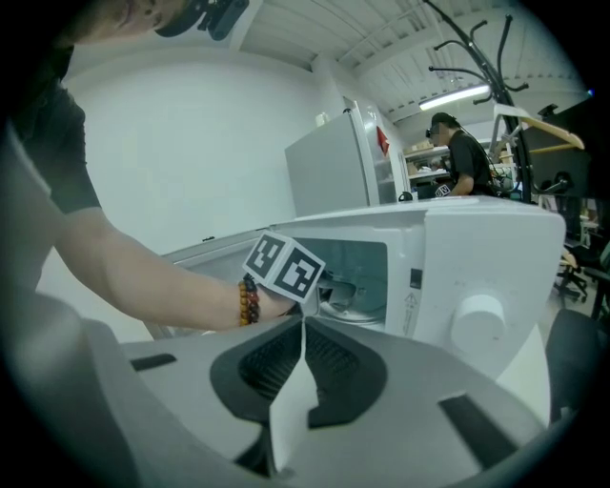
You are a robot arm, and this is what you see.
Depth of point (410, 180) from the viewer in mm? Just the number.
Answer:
2611
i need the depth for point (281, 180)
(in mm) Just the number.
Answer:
977
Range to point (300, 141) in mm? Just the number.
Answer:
765
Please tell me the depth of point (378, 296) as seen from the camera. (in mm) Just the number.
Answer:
309
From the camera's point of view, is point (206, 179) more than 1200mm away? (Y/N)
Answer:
N
